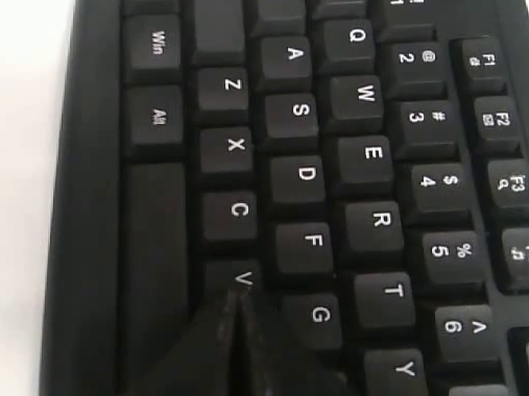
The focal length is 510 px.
### Looking at this frame, should the TCP go left to align with the keyboard seen at <305, 174>?
No

### In the wrist-mounted camera's picture, how far above or below the tool's aim does the keyboard seen at <305, 174> appear (m)? Tell me briefly.
Moving 0.033 m up aligns it.

### tcp to the keyboard seen at <305, 174> along the approach axis, how far
(Unit: m) Tell me briefly.
0.034 m or so.

